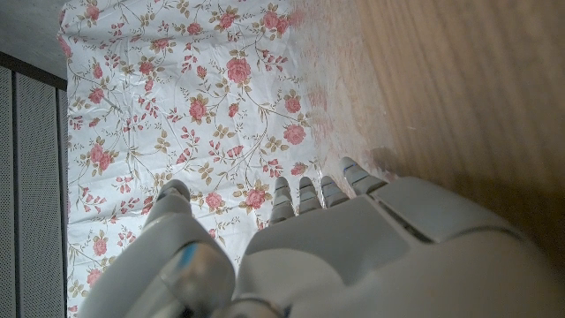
[INFO] camera depth of pixel <52, 299>: 110.2 cm.
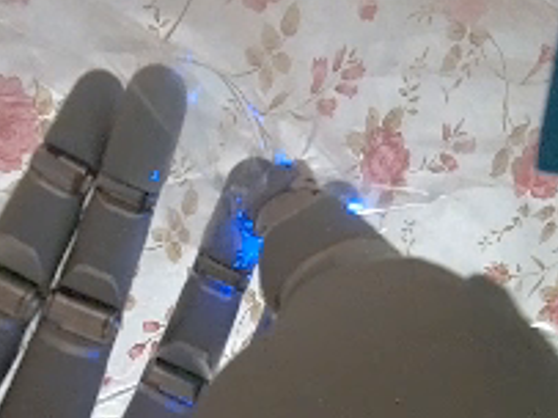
[INFO] camera depth of pixel <105, 23>: 56.5 cm.
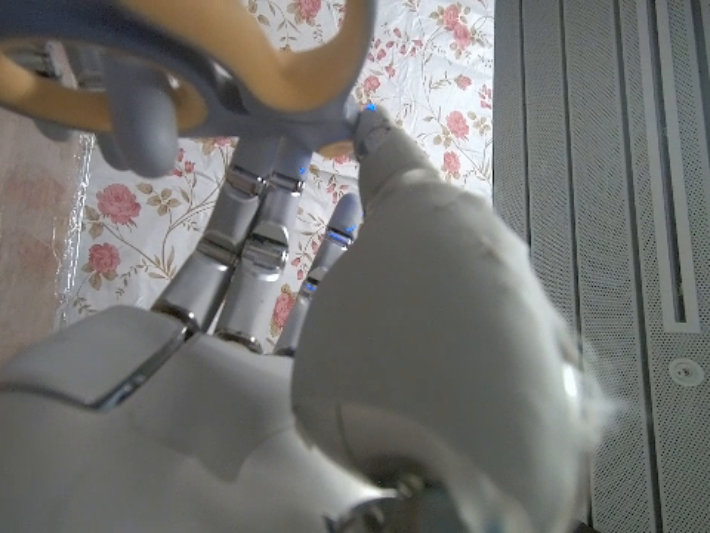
[INFO] camera depth of pixel <573, 224>: 140.9 cm.
